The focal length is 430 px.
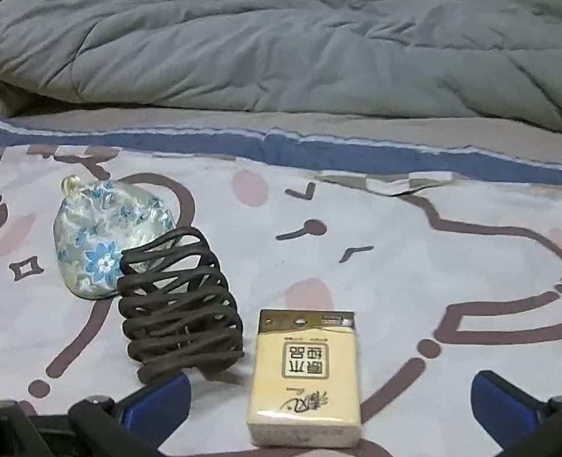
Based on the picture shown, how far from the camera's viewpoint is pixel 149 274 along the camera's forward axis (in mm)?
235

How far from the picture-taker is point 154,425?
104mm

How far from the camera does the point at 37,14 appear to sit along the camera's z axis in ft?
1.705

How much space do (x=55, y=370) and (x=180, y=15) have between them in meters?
0.518

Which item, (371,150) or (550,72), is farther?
(550,72)

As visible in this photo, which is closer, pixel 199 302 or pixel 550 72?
pixel 199 302

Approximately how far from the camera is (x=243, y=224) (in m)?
0.325

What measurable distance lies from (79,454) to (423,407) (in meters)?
0.176

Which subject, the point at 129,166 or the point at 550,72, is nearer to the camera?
the point at 129,166

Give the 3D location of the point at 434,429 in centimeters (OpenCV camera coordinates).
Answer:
(7.5, 10.0, 19.1)

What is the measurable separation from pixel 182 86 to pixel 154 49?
0.069 meters

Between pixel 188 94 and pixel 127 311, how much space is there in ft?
1.288

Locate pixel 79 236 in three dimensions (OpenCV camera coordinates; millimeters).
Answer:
(-140, 3, 278)

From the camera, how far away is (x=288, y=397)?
7.56 inches

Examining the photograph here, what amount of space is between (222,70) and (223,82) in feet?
0.051

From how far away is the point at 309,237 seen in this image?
314mm

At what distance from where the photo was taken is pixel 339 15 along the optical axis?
1.829ft

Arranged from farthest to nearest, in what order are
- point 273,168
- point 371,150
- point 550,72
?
point 550,72
point 371,150
point 273,168

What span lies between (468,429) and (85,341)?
222 millimetres

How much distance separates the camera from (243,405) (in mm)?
211

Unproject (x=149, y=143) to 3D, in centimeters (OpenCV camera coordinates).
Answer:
(-13.8, -8.9, 43.5)

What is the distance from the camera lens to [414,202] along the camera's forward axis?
1.117 ft

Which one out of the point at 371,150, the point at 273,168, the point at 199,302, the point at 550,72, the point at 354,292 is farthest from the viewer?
the point at 550,72
